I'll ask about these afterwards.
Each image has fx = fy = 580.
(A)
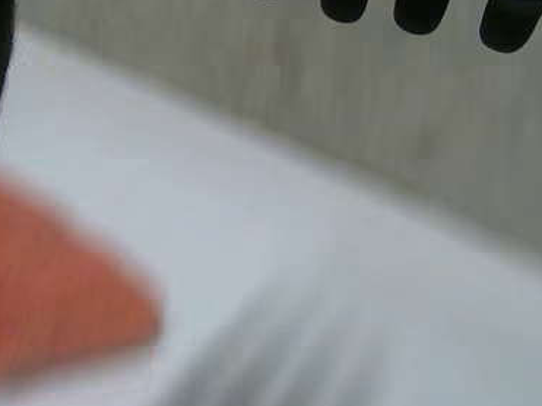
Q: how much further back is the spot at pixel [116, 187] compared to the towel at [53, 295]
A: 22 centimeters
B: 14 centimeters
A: B
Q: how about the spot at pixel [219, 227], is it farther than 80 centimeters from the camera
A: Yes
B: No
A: B
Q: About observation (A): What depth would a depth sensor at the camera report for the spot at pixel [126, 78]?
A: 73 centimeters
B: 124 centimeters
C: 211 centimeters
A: A
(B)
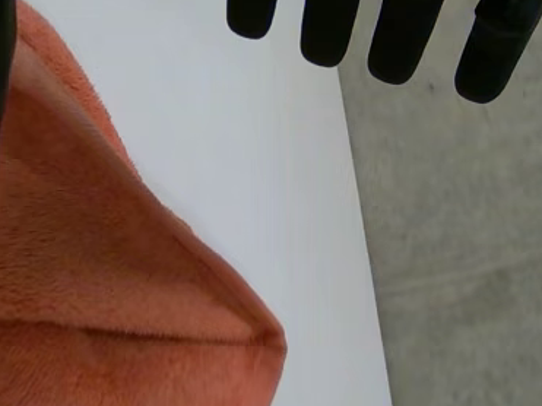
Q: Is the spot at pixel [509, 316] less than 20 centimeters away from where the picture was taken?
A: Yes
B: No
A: B
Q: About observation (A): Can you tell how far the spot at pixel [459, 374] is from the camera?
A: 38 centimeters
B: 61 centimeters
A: A
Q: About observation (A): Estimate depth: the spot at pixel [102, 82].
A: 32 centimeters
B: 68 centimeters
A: B
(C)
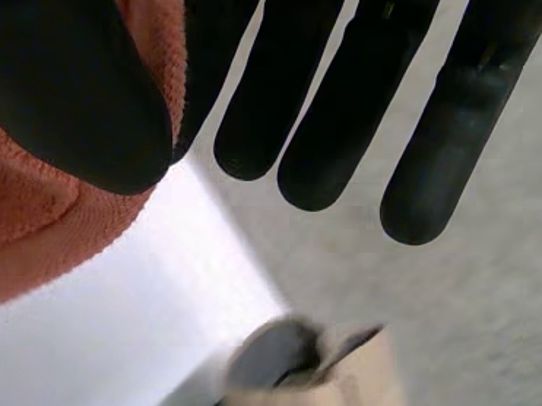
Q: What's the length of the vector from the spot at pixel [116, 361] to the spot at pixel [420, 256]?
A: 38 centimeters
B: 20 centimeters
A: A
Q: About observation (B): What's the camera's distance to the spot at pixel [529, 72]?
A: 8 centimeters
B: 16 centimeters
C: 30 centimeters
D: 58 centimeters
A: D
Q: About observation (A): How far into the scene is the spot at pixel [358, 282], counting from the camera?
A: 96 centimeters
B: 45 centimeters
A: B
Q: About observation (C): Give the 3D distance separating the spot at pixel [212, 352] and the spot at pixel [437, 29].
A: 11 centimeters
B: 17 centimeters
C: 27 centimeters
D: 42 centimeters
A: D
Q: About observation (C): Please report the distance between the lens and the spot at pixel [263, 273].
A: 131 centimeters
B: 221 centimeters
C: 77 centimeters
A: C
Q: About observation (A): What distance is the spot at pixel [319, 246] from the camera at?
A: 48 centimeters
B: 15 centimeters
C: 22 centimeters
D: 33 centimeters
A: A
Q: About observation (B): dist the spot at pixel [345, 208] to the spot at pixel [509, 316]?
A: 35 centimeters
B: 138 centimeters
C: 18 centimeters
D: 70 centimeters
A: C
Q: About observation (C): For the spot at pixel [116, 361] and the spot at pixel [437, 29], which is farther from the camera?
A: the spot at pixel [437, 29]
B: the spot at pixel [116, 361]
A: A
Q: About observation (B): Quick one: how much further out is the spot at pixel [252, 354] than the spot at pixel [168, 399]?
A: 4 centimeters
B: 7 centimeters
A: B
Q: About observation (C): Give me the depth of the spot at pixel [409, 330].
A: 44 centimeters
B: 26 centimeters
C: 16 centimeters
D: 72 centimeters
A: D
